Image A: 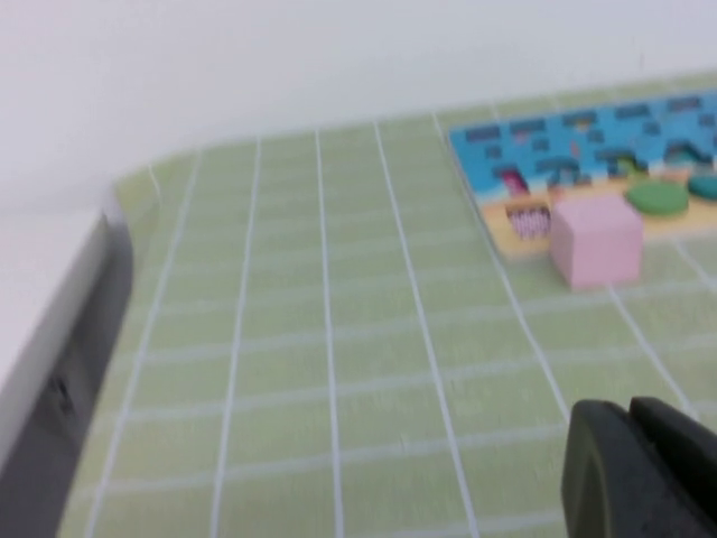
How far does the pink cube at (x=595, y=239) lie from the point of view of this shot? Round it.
About 14 in from the camera.
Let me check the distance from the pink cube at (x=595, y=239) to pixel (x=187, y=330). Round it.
About 9 in, straight-line.
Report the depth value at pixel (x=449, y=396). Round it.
I'd say 12 in.
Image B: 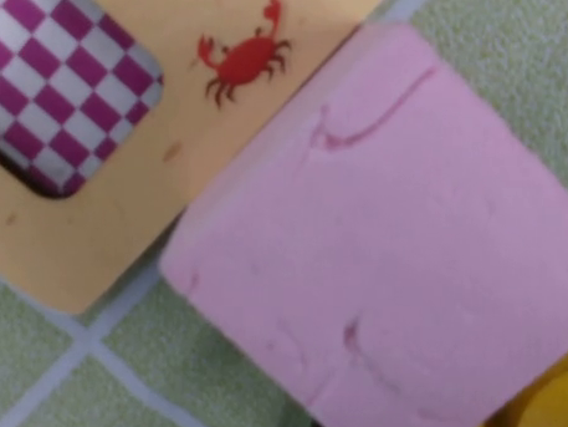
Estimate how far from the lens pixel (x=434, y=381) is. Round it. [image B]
3 in.
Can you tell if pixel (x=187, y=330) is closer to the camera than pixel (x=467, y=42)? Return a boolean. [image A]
true
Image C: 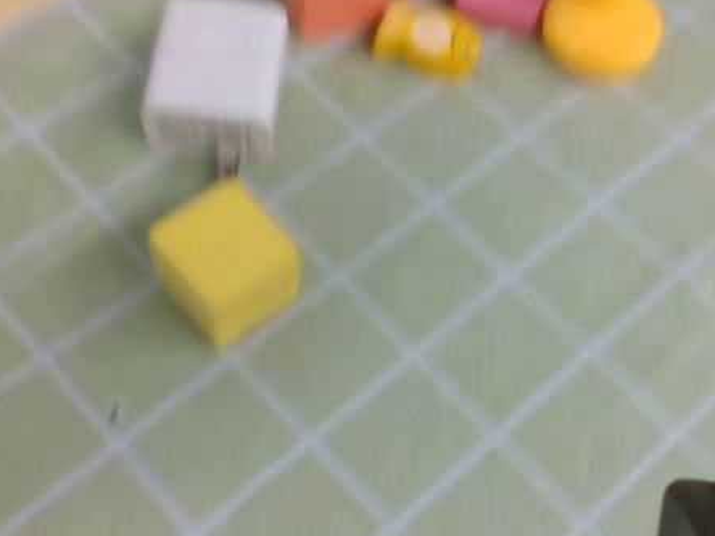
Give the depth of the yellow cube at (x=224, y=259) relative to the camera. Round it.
Its depth is about 13 in.
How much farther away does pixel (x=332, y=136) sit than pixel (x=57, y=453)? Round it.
3 in.
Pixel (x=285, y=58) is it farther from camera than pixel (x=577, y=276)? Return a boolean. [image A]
true
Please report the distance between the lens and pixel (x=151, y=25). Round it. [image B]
That's 4 in.
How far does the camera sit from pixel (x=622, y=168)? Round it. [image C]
16 in, roughly.
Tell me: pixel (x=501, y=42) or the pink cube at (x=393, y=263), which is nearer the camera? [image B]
The pink cube at (x=393, y=263), by the look of it.
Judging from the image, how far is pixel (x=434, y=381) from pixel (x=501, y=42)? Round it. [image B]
Roughly 2 in in a straight line.
